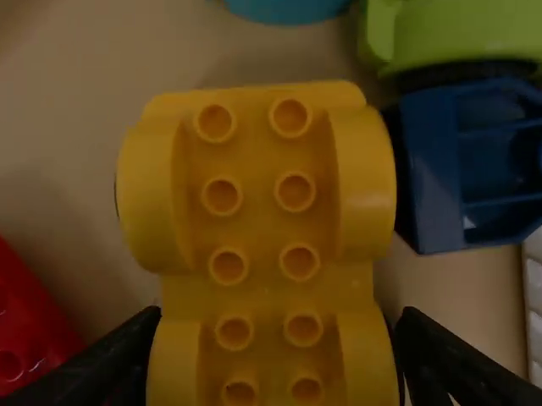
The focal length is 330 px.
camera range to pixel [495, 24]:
7 cm
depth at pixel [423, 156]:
7 cm
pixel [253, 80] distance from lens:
10 cm
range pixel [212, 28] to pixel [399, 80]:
5 cm
